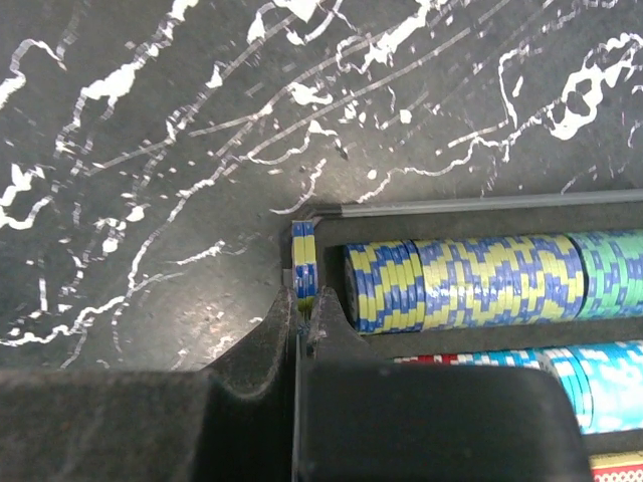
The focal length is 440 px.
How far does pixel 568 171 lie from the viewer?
239mm

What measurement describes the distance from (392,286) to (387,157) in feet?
0.30

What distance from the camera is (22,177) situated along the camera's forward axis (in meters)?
0.23

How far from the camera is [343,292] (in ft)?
0.62

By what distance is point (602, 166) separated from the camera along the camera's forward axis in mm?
240

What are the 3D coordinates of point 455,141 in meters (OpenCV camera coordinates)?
(0.073, -0.055, 0.236)

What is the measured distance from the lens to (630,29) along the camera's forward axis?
23.6 centimetres

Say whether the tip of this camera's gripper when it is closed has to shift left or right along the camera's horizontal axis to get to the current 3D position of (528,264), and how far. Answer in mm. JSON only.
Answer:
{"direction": "right", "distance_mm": 89}

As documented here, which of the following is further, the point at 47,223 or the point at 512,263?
the point at 47,223

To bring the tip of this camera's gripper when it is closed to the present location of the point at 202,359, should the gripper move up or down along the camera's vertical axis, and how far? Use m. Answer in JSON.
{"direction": "down", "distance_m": 0.046}

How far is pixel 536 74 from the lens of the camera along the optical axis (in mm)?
235

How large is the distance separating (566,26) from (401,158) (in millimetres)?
116

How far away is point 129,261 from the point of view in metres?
0.23

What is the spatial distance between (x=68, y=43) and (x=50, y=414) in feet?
0.83

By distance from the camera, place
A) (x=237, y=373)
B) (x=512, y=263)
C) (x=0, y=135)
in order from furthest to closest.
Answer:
(x=0, y=135), (x=512, y=263), (x=237, y=373)

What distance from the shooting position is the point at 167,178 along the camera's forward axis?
0.763 ft

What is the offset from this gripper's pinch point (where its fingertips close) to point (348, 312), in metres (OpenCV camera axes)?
(0.016, 0.012, 0.041)

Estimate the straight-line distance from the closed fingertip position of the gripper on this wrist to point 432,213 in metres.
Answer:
0.07

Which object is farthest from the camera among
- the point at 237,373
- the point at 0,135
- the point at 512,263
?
the point at 0,135

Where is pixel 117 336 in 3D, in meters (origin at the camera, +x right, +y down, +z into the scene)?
(-0.111, 0.052, 0.237)

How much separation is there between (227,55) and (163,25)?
36 millimetres

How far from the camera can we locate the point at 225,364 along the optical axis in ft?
0.27

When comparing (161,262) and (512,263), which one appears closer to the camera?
(512,263)

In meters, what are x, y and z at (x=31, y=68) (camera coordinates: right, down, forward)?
(-0.150, -0.089, 0.227)

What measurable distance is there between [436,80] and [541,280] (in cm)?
12.2

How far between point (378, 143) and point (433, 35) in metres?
0.07

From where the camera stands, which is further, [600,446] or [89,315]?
[89,315]
